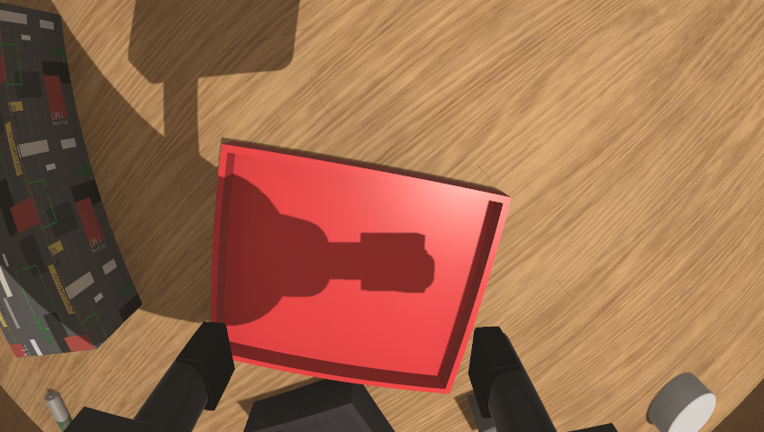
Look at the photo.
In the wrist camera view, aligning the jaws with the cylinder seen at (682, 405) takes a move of 9.3 in to the right and 4.2 in down.
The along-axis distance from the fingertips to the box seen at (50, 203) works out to 0.9 in.
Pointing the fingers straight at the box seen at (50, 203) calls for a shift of 5.8 in to the left and 2.0 in up.
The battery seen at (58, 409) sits 11.1 in from the gripper's fingertips.
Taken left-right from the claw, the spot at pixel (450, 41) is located 1.8 in to the right.
